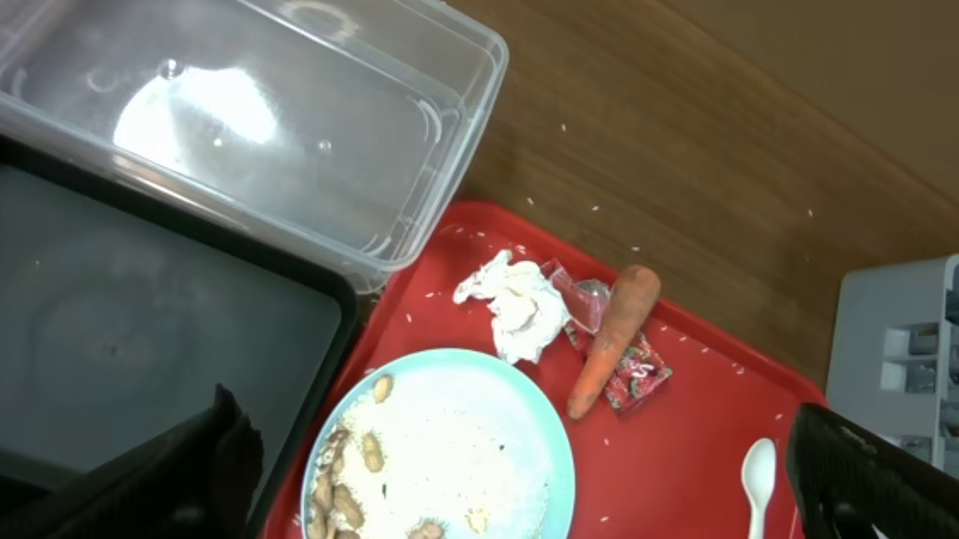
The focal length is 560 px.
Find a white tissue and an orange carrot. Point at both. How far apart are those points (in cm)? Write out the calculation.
White tissue: at (528, 306), depth ≈ 40.9 cm
Orange carrot: at (637, 285), depth ≈ 43.1 cm
Difference in the image plane ≈ 8.6 cm
Depth difference = 43.1 − 40.9 = 2.2 cm
Total distance = √(difference in the image plane² + depth difference²) = √(8.6² + 2.2²) = 8.9 cm
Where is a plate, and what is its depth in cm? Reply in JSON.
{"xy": [512, 408], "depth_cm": 41.0}
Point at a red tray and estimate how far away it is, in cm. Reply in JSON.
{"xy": [661, 456], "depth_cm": 44.5}
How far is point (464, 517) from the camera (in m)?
0.38
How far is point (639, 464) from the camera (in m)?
0.44
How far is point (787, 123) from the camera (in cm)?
59.6
